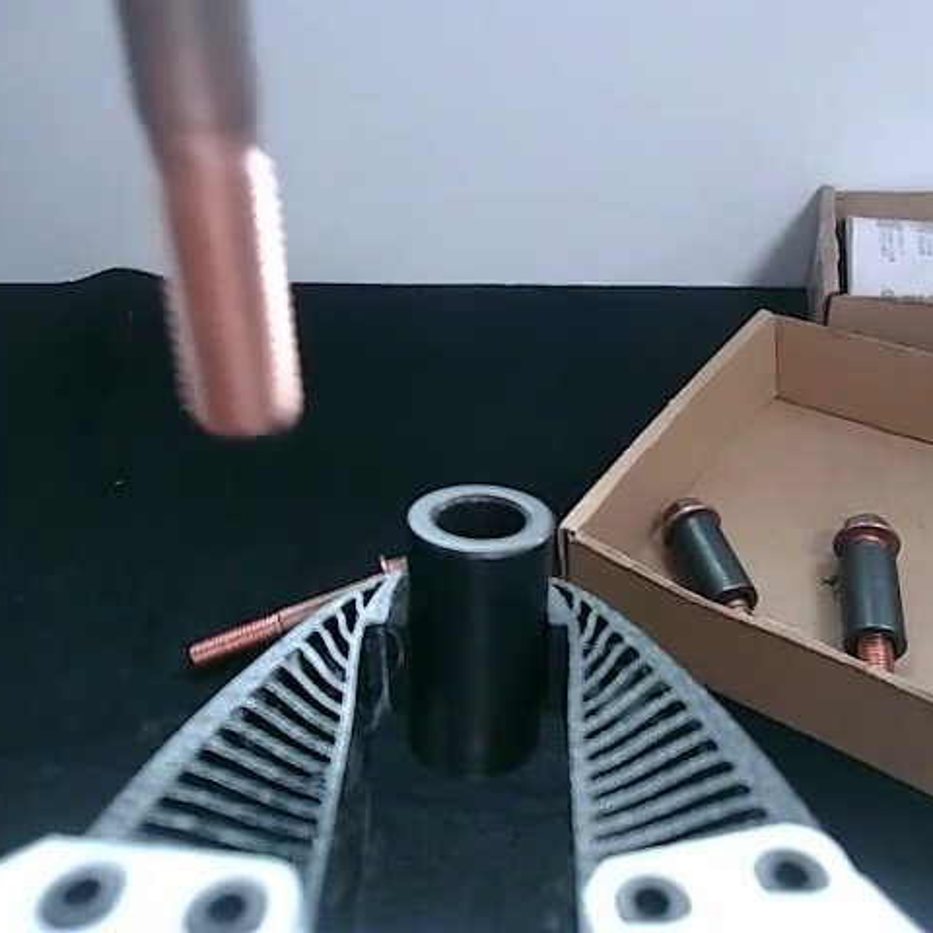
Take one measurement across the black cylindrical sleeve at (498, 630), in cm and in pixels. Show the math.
True size: about 1.9 cm
Endpoints: (409, 630), (549, 630)
Size in pixels = 549 - 409 = 140 px
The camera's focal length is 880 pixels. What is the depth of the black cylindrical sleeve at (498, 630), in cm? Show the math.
Depth = focal length * true size / size in pixels = 880 * 1.9 / 140 = 11.9 cm
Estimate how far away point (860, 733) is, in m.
0.239
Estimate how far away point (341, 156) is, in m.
0.454
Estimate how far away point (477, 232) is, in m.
0.468
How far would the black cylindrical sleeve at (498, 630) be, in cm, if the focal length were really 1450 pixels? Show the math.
Depth = focal length * true size / size in pixels = 1450 * 1.9 / 140 = 19.7 cm
